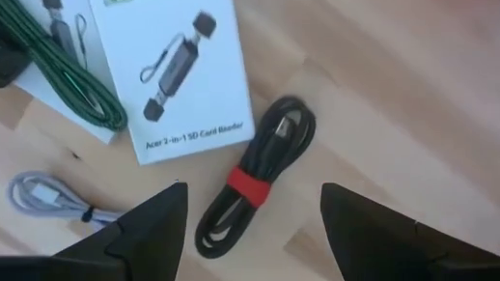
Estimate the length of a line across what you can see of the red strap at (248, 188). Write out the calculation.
Actual size ~ 3.0 cm
Endpoints: (229, 178), (266, 198)
Size in the image = sqrt((266 - 229)**2 + (198 - 178)**2) = 42 px
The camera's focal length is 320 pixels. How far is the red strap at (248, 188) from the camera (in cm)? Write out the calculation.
Depth = focal length * actual size / size in the image = 320 * 3.0 / 42 = 22.9 cm
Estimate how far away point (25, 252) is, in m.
0.26
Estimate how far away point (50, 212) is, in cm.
22.8
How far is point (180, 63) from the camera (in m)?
0.20
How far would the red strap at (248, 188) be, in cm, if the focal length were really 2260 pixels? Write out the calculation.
Depth = focal length * actual size / size in the image = 2260 * 3.0 / 42 = 161.4 cm
